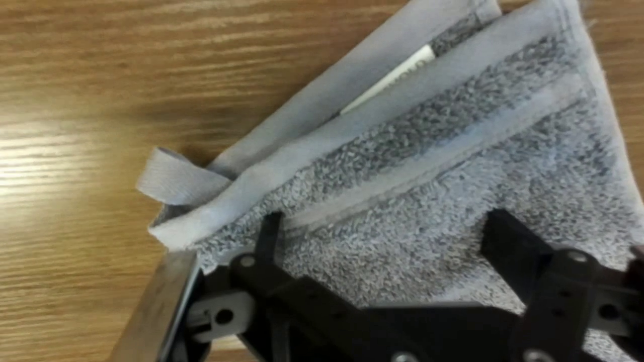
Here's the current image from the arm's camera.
- What depth would a depth sensor at the camera report for the towel at (412, 201)? Reply in plain English.
- About 153 millimetres from the camera.
- I'd like the distance from the camera to pixel (532, 171). Reply in plain English.
- Depth: 151 millimetres.
- Tell me the distance from the viewpoint to pixel (11, 91). Reply in plain English.
- 150 millimetres.
- 340 millimetres: is pixel (201, 94) farther than that from the camera?
- no
